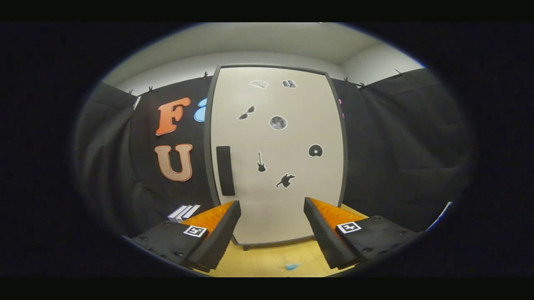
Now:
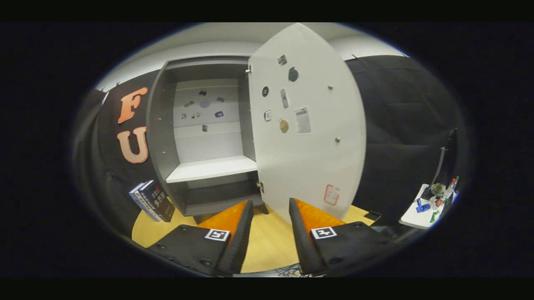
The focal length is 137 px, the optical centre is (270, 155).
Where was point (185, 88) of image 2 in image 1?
hidden
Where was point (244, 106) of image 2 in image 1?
hidden
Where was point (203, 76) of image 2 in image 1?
hidden
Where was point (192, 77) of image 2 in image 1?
hidden
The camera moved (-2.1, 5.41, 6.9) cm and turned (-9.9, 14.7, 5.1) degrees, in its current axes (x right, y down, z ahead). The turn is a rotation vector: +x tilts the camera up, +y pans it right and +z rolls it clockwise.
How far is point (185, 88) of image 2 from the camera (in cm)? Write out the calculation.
Same point in image 1: hidden, so can't triangulate
Estimated depth ≈ 55.3 cm
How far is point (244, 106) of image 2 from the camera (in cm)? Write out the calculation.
Same point in image 1: hidden, so can't triangulate
Estimated depth ≈ 60.9 cm
